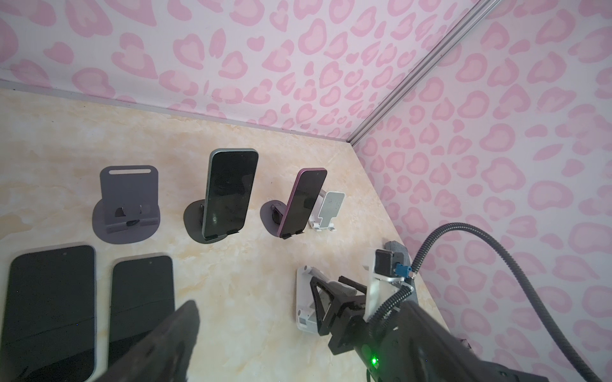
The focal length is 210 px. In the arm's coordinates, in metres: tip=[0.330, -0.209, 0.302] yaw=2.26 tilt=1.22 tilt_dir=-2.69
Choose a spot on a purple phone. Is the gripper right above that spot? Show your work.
Purple phone: at (303, 201)
Where the gripper would land: (179, 358)
Gap right in the picture ≈ 0.131 m
Gap up in the picture ≈ 0.223 m
Picture right, in the arm's axes = (cos(yaw), sin(yaw)) = (cos(2.26), sin(2.26)) = (-0.636, 0.772)
Picture up, in the arm's axes = (-sin(yaw), cos(yaw)) = (-0.772, -0.636)
Move = gap right * picture right + gap up * picture up = 0.131 * (-0.636, 0.772) + 0.223 * (-0.772, -0.636) = (-0.255, -0.041) m
Goal = tip + move = (0.330, -0.209) + (-0.255, -0.041) = (0.075, -0.250) m
Distance to move = sqrt((-0.255)^2 + (-0.041)^2) = 0.258 m
Lined up (within 0.02 m)? 0.258 >= 0.02, so no
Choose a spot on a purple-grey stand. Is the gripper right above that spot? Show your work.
Purple-grey stand: at (268, 215)
Where the gripper would land: (179, 358)
Gap right in the picture ≈ 0.106 m
Gap up in the picture ≈ 0.242 m
Picture right, in the arm's axes = (cos(yaw), sin(yaw)) = (cos(2.26), sin(2.26)) = (-0.636, 0.772)
Picture up, in the arm's axes = (-sin(yaw), cos(yaw)) = (-0.772, -0.636)
Move = gap right * picture right + gap up * picture up = 0.106 * (-0.636, 0.772) + 0.242 * (-0.772, -0.636) = (-0.254, -0.072) m
Goal = tip + move = (0.330, -0.209) + (-0.254, -0.072) = (0.076, -0.281) m
Distance to move = sqrt((-0.254)^2 + (-0.072)^2) = 0.264 m
Lined up (within 0.02 m)? 0.264 >= 0.02, so no
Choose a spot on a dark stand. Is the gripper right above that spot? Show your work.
Dark stand: at (192, 218)
Where the gripper would land: (179, 358)
Gap right in the picture ≈ -0.039 m, ignoring height (the point only appears right of the landing spot because of the viewpoint)
Gap up in the picture ≈ 0.189 m
Picture right, in the arm's axes = (cos(yaw), sin(yaw)) = (cos(2.26), sin(2.26)) = (-0.636, 0.772)
Picture up, in the arm's axes = (-sin(yaw), cos(yaw)) = (-0.772, -0.636)
Move = gap right * picture right + gap up * picture up = -0.039 * (-0.636, 0.772) + 0.189 * (-0.772, -0.636) = (-0.121, -0.150) m
Goal = tip + move = (0.330, -0.209) + (-0.121, -0.150) = (0.209, -0.359) m
Distance to move = sqrt((-0.121)^2 + (-0.150)^2) = 0.193 m
Lined up (within 0.02 m)? 0.193 >= 0.02, so no
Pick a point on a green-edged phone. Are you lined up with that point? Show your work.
Green-edged phone: at (230, 192)
Where the gripper would land: (179, 358)
Gap right in the picture ≈ -0.005 m, ignoring height (the point only appears right of the landing spot because of the viewpoint)
Gap up in the picture ≈ 0.183 m
Picture right, in the arm's axes = (cos(yaw), sin(yaw)) = (cos(2.26), sin(2.26)) = (-0.636, 0.772)
Picture up, in the arm's axes = (-sin(yaw), cos(yaw)) = (-0.772, -0.636)
Move = gap right * picture right + gap up * picture up = -0.005 * (-0.636, 0.772) + 0.183 * (-0.772, -0.636) = (-0.138, -0.120) m
Goal = tip + move = (0.330, -0.209) + (-0.138, -0.120) = (0.192, -0.329) m
Distance to move = sqrt((-0.138)^2 + (-0.120)^2) = 0.183 m
Lined up (within 0.02 m)? 0.183 >= 0.02, so no
